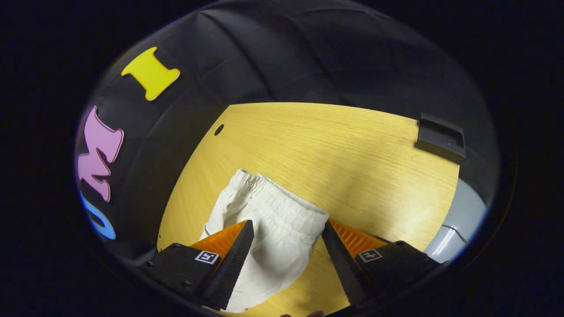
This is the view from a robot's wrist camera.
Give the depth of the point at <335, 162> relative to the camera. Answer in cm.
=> approx. 19.3 cm
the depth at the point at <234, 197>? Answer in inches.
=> approx. 7.2 in
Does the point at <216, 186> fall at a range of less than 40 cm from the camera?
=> yes
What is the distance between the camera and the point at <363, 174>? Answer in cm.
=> approx. 16.0 cm
